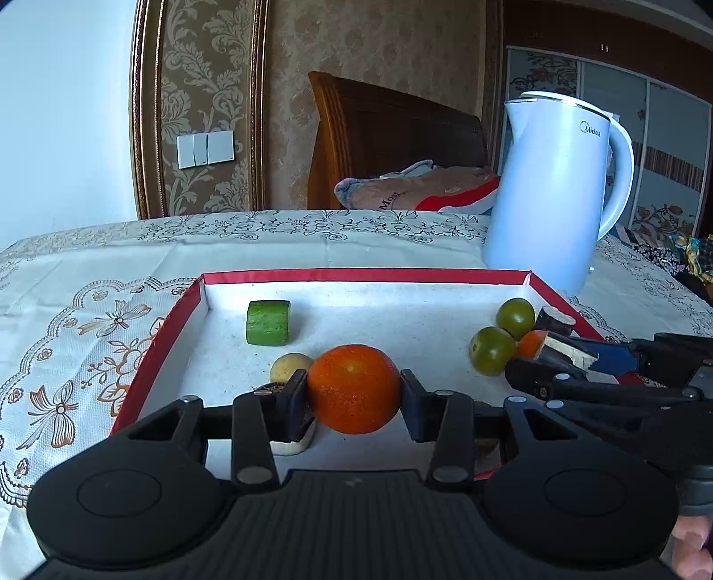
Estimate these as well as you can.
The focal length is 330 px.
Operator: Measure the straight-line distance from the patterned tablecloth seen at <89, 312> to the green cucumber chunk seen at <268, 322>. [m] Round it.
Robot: ~0.21 m
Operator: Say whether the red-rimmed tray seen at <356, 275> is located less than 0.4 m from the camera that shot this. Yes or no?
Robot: yes
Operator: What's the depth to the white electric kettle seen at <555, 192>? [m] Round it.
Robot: ~0.30 m
